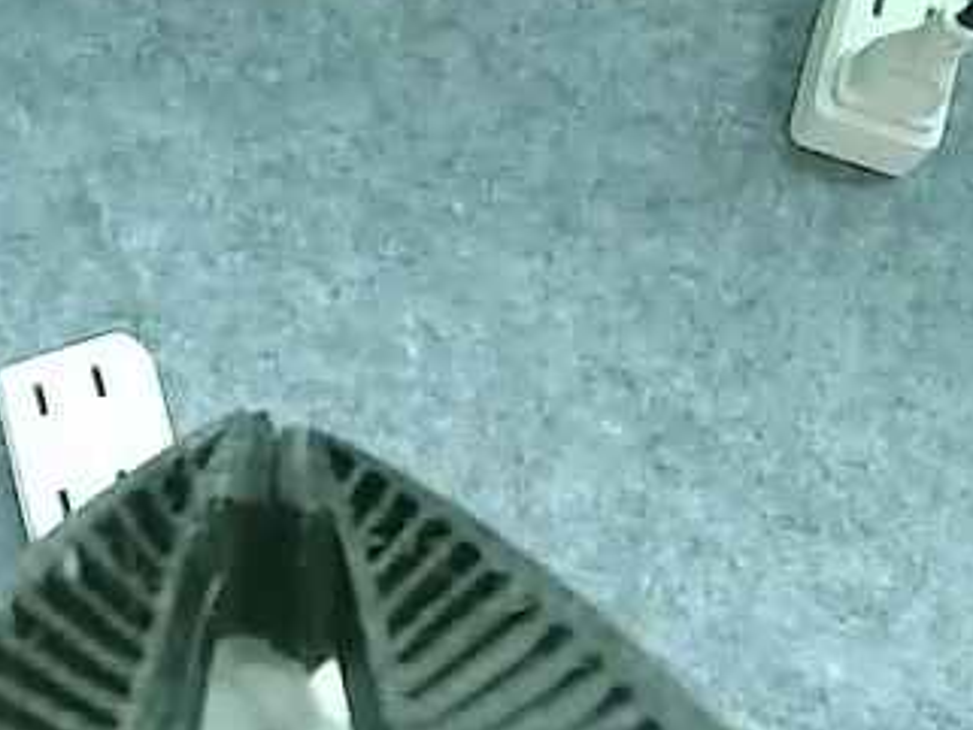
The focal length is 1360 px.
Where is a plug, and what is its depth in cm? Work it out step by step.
Pixel: (889, 43)
Edges: (816, 25), (954, 80)
Size in pixels = sqrt((954 - 816)^2 + (80 - 25)^2) = 149 px
Actual size: about 2.9 cm
Depth = focal length * actual size / size in pixels = 1360 * 2.9 / 149 = 26.5 cm
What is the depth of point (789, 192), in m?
0.285
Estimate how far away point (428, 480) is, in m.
0.265
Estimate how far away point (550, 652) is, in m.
0.096
